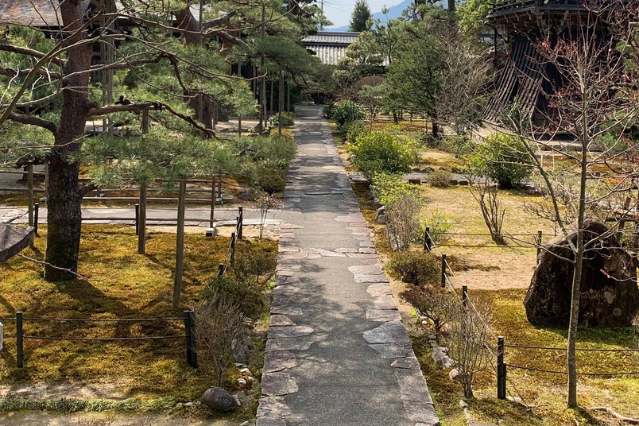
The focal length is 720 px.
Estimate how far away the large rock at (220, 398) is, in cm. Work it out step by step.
Edge pixels: (205, 391), (234, 410)
Actual span ~ 35.1 cm
Apparent span = sqrt((234 - 205)**2 + (410 - 391)**2) = 35 px
Depth = focal length * actual span / apparent span = 720 * 35.1 / 35 = 722.1 cm
